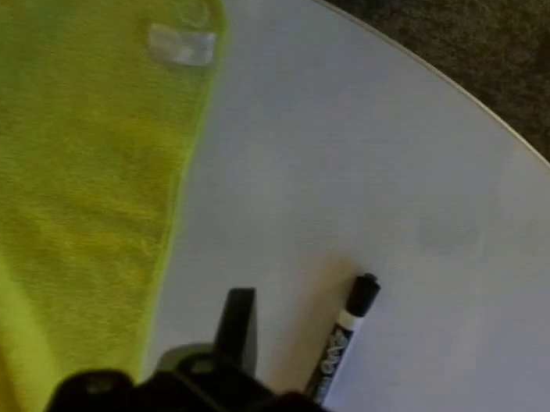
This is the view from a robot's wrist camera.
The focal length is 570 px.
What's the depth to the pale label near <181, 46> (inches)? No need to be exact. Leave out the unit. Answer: 14
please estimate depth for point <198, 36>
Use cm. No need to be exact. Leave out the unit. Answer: 35
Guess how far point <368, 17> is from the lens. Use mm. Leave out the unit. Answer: 1042
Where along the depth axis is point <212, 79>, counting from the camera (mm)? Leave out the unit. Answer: 353
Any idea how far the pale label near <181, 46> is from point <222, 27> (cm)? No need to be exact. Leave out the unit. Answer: 3
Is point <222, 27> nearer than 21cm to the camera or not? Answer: No.
